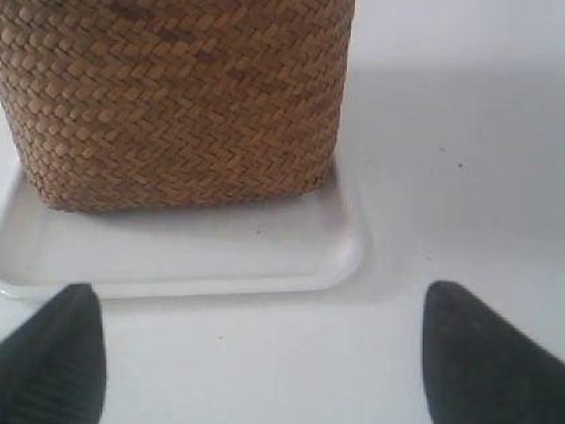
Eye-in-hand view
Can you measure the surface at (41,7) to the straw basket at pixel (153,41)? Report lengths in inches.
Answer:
2 in
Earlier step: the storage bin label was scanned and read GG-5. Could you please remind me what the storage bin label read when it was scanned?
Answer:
The storage bin label read GG-5.
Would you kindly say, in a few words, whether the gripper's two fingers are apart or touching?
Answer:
Apart, not touching
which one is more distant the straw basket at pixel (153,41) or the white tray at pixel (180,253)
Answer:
The white tray
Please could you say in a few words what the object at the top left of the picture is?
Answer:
A woven basket
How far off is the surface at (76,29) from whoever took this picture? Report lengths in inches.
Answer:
10 in
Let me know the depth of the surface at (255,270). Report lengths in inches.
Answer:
14 in
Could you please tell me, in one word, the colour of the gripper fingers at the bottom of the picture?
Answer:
Black
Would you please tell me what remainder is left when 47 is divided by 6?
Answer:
The remainder is 5 when 47 is divided by 6.
